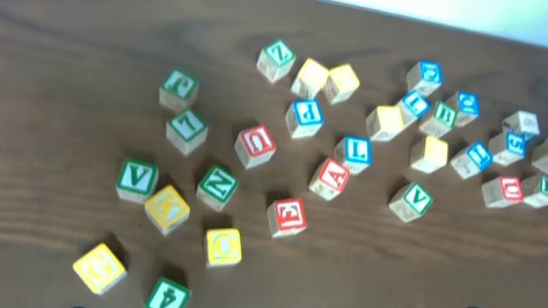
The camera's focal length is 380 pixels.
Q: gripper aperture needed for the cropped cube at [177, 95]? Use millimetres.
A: 34 millimetres.
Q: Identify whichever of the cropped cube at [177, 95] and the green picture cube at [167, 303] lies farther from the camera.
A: The cropped cube.
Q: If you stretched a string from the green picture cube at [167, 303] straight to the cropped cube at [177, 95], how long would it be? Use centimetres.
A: 20.0 centimetres.
